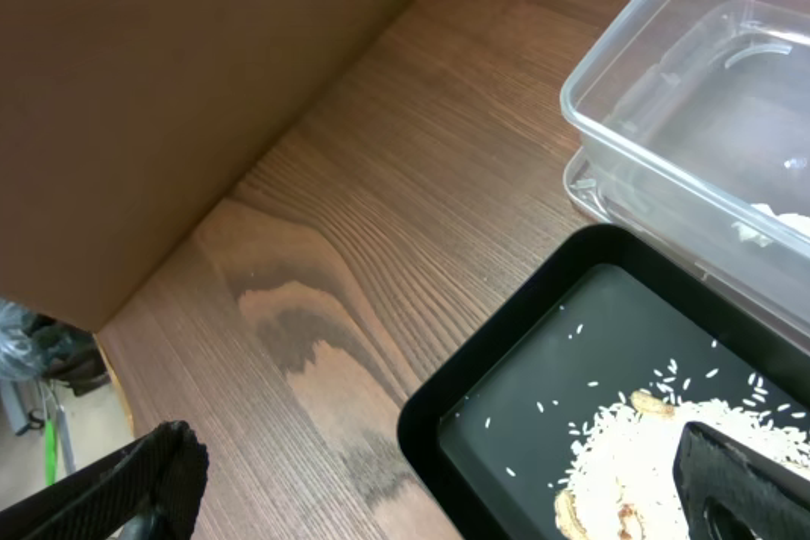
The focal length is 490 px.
### Looking at the image, does the black tray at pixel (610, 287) sit to the right of the end effector?
Yes.

### Along the line the hand is pointing, how far ahead of the fingertips does the black tray lie in centimeters? Answer in a sentence.
It's 21.2 cm.

